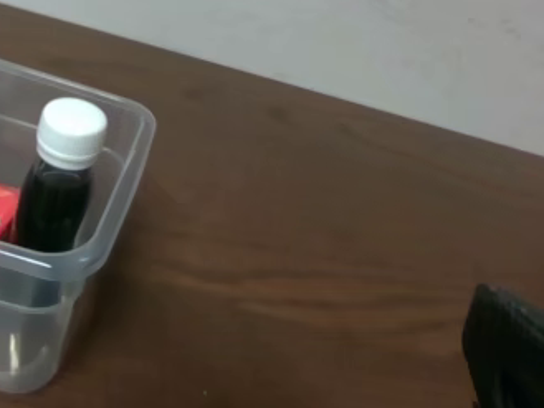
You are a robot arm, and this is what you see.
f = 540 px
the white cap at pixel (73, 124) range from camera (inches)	9.2
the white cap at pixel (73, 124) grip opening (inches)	1.1
